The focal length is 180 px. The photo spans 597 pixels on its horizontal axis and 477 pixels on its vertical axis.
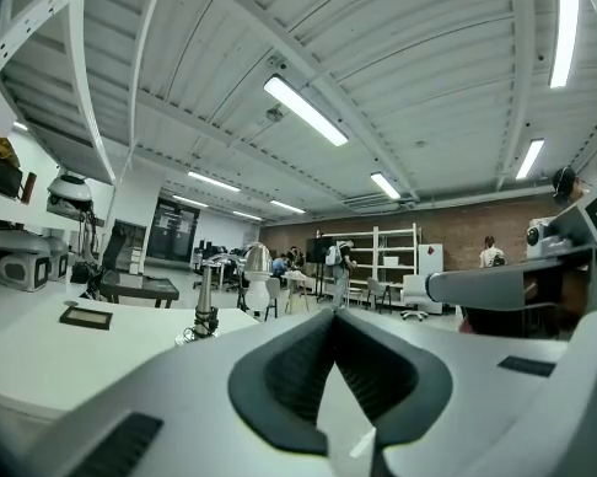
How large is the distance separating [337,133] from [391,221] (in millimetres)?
3478

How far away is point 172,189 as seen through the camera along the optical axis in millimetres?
4863

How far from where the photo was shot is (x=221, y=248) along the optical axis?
17.708ft

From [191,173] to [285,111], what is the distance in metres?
2.56

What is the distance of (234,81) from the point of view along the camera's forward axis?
170.9cm

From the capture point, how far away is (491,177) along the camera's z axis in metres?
2.54

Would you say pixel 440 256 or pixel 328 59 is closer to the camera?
pixel 328 59

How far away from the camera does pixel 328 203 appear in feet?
17.26

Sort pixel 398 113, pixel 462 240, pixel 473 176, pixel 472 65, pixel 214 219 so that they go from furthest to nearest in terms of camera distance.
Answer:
1. pixel 214 219
2. pixel 462 240
3. pixel 473 176
4. pixel 398 113
5. pixel 472 65

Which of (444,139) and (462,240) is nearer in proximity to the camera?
(444,139)

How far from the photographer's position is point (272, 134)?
2696 mm

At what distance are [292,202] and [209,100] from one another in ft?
12.33

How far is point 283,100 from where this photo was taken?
153.6 cm

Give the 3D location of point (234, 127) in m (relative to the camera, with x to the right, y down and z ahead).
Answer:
(-1.072, -1.710, 2.591)

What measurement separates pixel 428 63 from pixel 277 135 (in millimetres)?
2305

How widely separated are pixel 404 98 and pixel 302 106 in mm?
1217

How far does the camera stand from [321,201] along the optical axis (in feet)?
17.36

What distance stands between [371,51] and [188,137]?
10.625ft

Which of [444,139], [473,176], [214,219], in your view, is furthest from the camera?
[214,219]

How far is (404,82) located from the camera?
4.401ft

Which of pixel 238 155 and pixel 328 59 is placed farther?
pixel 238 155

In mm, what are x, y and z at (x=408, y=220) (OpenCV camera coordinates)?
(2857, -418, 4285)

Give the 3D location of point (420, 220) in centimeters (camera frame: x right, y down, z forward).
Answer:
(309.6, -39.6, 406.8)
